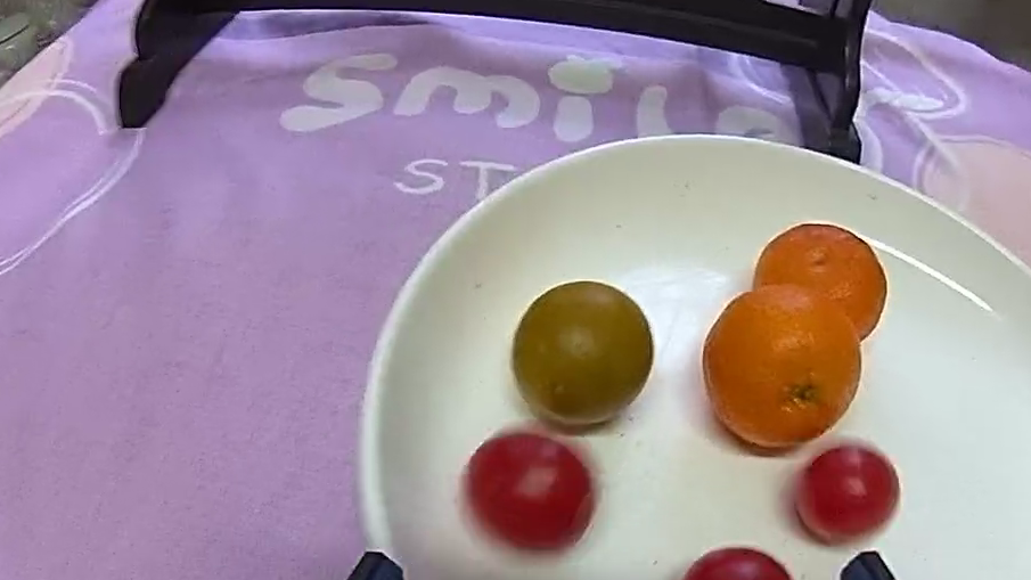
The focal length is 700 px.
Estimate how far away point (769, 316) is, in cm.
18.4
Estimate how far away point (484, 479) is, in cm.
16.4
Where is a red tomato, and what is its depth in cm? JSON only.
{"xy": [525, 481], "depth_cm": 16.2}
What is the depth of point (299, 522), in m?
0.173
